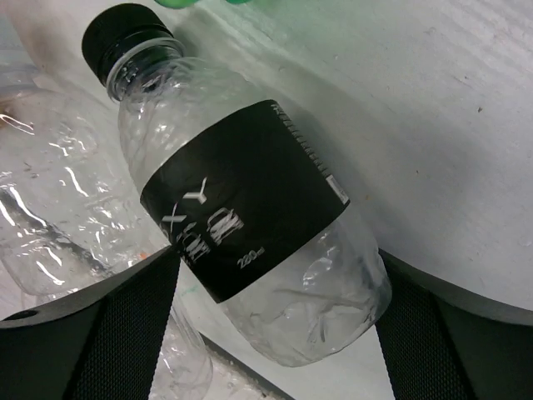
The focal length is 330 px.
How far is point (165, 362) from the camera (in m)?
0.237
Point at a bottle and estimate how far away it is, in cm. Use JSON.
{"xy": [258, 217], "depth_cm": 9.5}
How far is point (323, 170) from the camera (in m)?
0.105
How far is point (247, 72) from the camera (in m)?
0.131
